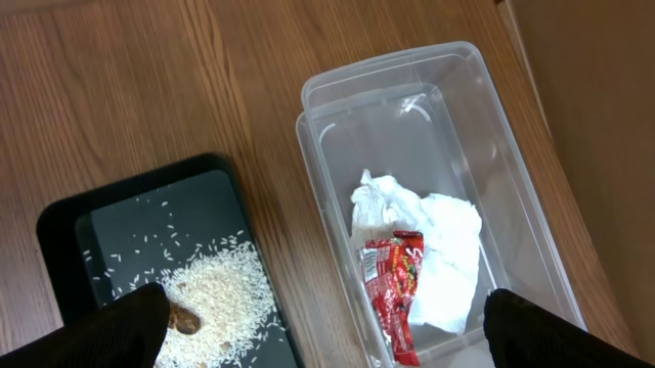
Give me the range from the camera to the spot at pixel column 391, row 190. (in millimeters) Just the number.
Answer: 379
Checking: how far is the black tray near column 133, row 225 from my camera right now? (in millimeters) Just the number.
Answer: 350
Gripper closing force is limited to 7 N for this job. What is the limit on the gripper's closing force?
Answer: The closing force is limited to 7 N.
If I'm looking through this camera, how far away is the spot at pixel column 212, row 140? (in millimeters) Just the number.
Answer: 379
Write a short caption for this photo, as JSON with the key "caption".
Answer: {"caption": "A black tray with scattered white grains beside a clear bin holding a red wrapper and crumpled white paper on a wooden surface"}
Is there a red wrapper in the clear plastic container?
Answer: Yes, a red wrapper is lying in the clear container.
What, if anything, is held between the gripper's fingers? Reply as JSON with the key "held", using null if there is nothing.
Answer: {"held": null}
